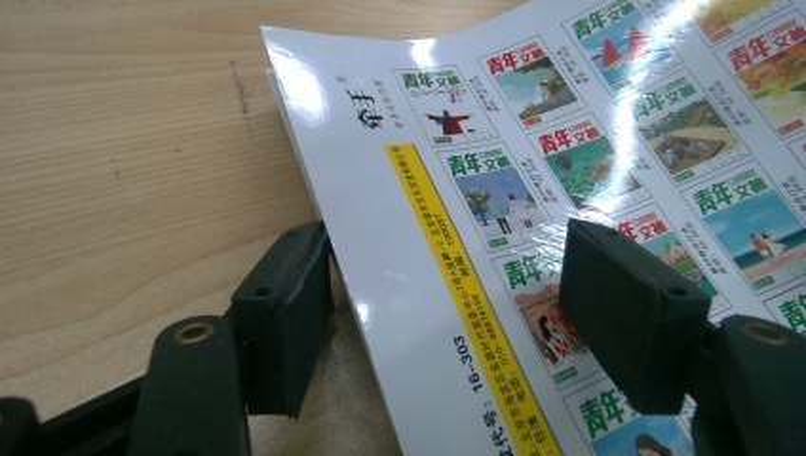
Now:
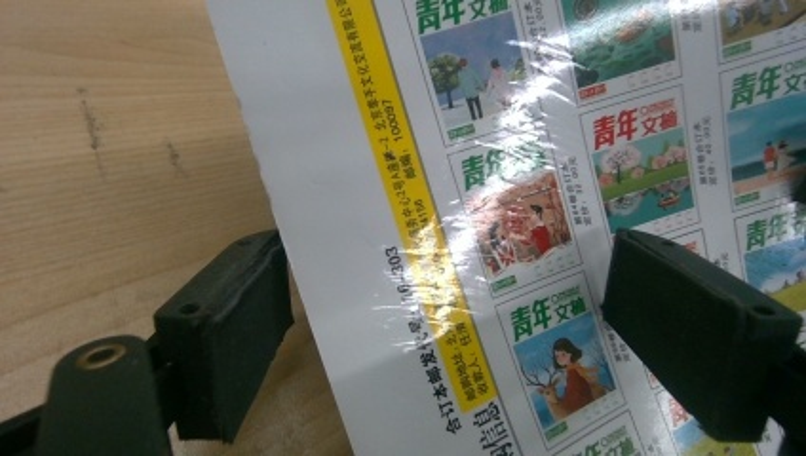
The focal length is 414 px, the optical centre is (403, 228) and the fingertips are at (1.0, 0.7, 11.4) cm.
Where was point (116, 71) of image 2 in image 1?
[260, 44]
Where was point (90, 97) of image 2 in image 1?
[239, 69]
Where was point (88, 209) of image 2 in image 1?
[242, 167]
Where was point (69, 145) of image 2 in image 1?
[225, 111]
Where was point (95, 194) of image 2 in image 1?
[247, 153]
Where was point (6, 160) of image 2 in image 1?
[180, 125]
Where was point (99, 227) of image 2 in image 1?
[251, 182]
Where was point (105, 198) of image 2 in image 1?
[255, 157]
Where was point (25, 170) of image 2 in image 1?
[193, 132]
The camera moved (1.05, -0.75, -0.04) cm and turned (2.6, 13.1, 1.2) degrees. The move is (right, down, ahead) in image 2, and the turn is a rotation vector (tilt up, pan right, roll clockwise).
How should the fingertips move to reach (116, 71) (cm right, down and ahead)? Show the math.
Same point in image 1: (260, 44)
Lens distortion: small
Without the rotation = (260, 44) rotated by (-2.6, -13.1, -1.2) degrees = (143, 51)
Disparity in x = 143 - 116 = 27 px
Pixels from centre = 143 - 403 = -260 px
Depth = (focal length · move right - pixels from centre · move ahead) / disparity = (414 · 1.05 - (-260) · (-0.04)) / 27 = (434.7 - 10.4) / 27 = 424.3 / 27 = 15.7 cm
Right of the camera = (x - centre x) · depth / focal length = (116 - 403) · 15.7 / 414 = -10.9 cm
Down from the camera = (y - centre y) · depth / focal length = (71 - 228) · 15.7 / 414 = -6.0 cm
From the fingertips = (right, down, depth) - fingertips = (-10.9, -6.0, 15.7) - (1.0, 0.7, 11.4) = (-11.9, -6.7, 4.3) cm
Would the fingertips close on that exact spot? no
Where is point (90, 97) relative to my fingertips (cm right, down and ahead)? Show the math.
Same point in image 1: (239, 69)
Lens distortion: small, but the shift is too small to rely on once the turn is undone
Estimated depth ≈ 14.3 cm
Right of the camera ≈ -11.0 cm
Down from the camera ≈ -4.6 cm
From the fingertips = (right, down, depth) - fingertips = (-11.0, -4.6, 14.3) - (1.0, 0.7, 11.4) = (-12.0, -5.3, 2.9) cm
Would the fingertips close on that exact spot? no
